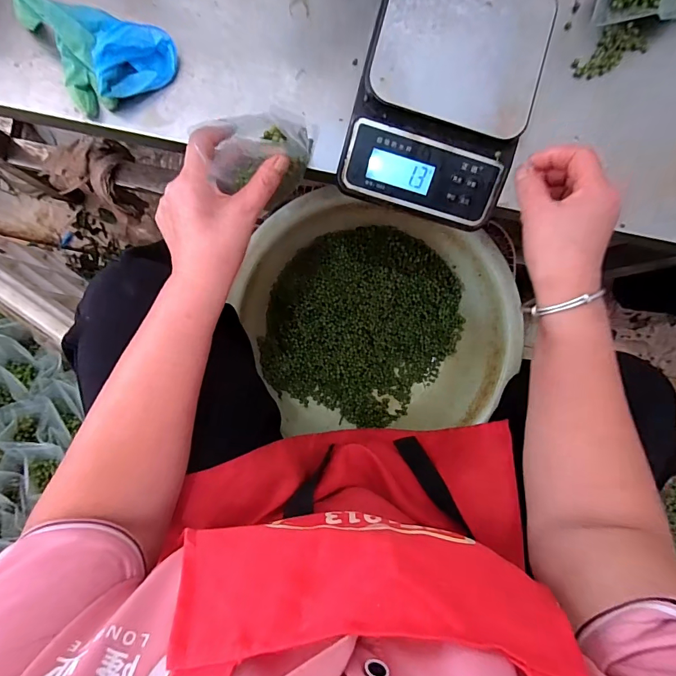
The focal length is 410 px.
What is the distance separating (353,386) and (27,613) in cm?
46.0

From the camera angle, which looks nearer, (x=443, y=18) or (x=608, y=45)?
(x=443, y=18)

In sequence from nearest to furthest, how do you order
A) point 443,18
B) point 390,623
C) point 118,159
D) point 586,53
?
point 390,623 < point 443,18 < point 586,53 < point 118,159

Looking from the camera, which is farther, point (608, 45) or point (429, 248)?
point (429, 248)

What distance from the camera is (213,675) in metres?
0.176

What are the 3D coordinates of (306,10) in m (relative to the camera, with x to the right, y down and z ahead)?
(-0.032, -0.315, 0.398)

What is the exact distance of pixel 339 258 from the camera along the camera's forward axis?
23.28 inches

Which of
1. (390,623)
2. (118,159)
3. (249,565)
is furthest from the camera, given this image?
(118,159)

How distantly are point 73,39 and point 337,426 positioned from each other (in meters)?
0.531

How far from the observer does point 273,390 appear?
592 mm

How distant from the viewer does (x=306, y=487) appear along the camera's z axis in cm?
39.9

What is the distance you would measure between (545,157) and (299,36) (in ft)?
0.849

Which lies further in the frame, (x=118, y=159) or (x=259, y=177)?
(x=118, y=159)

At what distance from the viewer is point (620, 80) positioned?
0.430 metres

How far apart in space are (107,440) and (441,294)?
1.559ft

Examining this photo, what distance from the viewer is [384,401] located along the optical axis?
2.117 feet

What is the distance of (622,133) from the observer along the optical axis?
427mm

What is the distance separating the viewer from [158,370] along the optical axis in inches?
11.74

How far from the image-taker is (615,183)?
426 millimetres

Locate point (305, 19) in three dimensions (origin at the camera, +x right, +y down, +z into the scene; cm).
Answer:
(-3.3, -30.7, 39.8)

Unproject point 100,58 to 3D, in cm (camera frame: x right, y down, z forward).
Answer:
(-20.3, -23.8, 34.6)

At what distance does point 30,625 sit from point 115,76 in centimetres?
41.1

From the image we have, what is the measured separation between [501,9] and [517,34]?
2.4 cm
